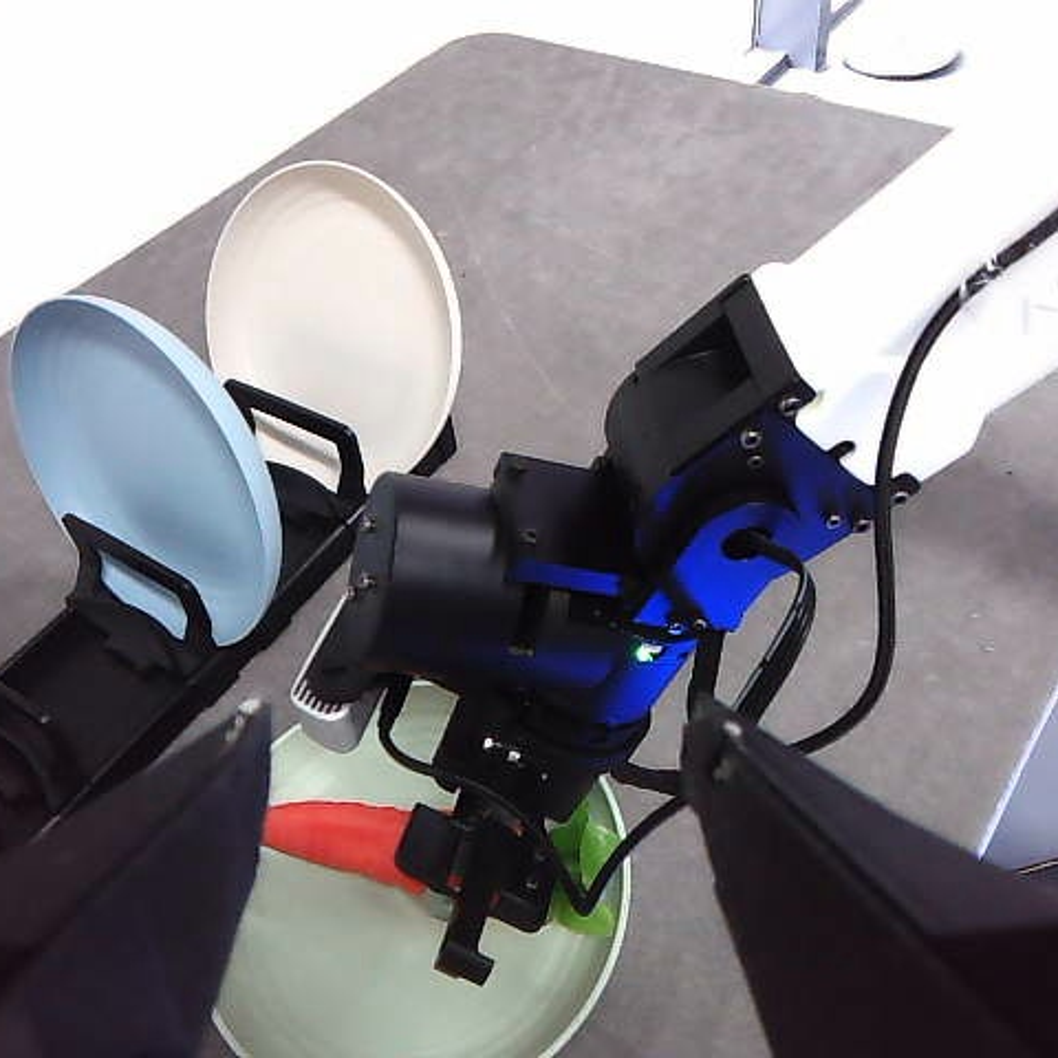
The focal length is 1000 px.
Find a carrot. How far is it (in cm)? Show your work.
Pixel: (344, 836)
Endpoints: (340, 869), (360, 803)
Apparent size = sqrt((360 - 340)^2 + (869 - 803)^2) = 69 px
True size: about 2.8 cm
Distance from the camera = focal length * true size / apparent size = 1000 * 2.8 / 69 = 40.6 cm
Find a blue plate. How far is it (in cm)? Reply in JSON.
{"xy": [139, 446], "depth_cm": 56.0}
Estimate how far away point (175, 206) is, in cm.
92.6
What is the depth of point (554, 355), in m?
0.725
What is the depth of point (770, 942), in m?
0.106
